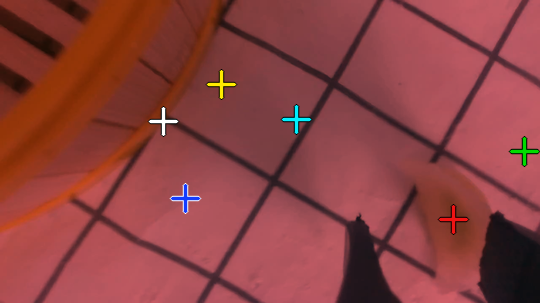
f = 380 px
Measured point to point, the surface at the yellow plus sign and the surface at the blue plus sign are 4.7 cm apart.
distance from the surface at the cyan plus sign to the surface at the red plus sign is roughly 7.3 cm
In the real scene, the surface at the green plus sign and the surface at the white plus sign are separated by 14.6 cm, point to point.
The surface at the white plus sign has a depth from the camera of 15.0 cm.
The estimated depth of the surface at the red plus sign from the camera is 15.2 cm.
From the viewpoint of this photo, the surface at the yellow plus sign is 15.1 cm away.
